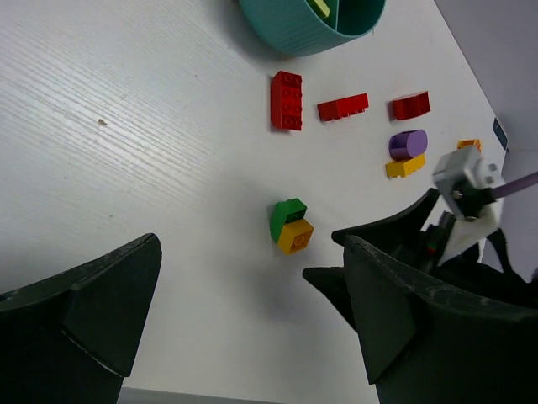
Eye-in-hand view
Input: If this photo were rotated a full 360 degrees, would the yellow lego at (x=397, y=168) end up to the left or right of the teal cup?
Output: right
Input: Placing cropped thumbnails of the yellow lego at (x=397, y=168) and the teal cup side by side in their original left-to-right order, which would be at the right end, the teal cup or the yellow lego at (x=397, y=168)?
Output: the yellow lego
